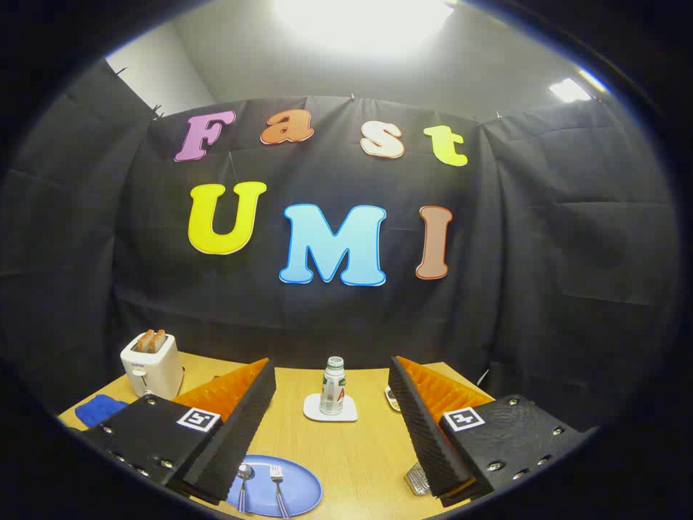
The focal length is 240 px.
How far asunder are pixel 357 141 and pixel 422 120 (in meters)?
0.338

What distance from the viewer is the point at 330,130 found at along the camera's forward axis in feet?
2.432

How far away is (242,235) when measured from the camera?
0.676 meters

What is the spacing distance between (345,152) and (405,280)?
1.756 ft

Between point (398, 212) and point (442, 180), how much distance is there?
0.252 m

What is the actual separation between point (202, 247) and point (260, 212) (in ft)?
0.748

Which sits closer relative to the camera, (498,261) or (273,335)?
(273,335)

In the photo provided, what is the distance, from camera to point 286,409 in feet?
1.308

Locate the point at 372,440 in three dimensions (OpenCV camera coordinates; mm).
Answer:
(51, 358, 294)

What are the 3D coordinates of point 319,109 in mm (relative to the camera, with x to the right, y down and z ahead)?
(-97, -676, 743)

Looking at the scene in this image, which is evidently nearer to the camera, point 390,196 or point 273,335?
point 273,335

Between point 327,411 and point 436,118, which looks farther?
point 436,118

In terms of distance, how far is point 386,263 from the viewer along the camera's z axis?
2.417 feet

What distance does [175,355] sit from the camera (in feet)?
1.364

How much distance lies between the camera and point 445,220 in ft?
2.532

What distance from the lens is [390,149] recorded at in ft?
2.502

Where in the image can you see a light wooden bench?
(359,448)

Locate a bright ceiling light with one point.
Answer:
(364, 21)

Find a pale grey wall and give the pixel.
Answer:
[317,71]

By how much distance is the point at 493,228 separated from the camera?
2.503 ft
